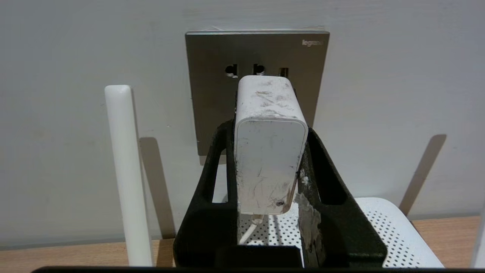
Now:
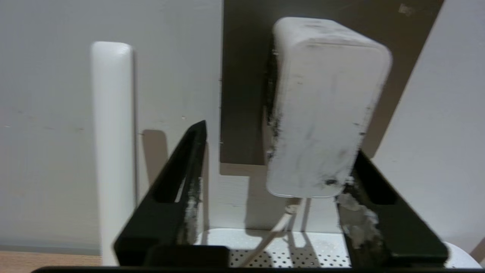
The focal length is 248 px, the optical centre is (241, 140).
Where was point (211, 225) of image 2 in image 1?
hidden
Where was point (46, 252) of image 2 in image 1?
[68, 245]
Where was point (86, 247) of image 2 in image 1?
[101, 237]
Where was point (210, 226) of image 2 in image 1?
hidden
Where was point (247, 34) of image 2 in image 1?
[206, 64]
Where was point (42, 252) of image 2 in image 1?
[64, 245]
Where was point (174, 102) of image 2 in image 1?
[160, 115]
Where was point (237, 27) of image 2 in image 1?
[198, 60]
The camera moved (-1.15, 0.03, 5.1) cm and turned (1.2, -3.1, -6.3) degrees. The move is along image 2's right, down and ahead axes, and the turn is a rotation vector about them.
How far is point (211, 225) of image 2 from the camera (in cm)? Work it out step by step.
Same point in image 1: hidden, so can't triangulate
Depth by eye ≈ 18.5 cm
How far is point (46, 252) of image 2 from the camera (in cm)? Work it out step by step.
Same point in image 1: (68, 245)
Lens distortion: small
Without the rotation = (68, 245) rotated by (-1.2, 3.1, 6.3) degrees = (76, 229)
Disparity in x = 76 − 46 = 30 px
Pixels from centre = 76 − 241 = -165 px
Depth = (focal length × move right − pixels from centre × move ahead) ÷ disparity = (248 × (-1.15) − (-165) × 5.1) ÷ 30 = (-285.2 − (-841.5)) ÷ 30 = 556.3 ÷ 30 = 18.5 cm
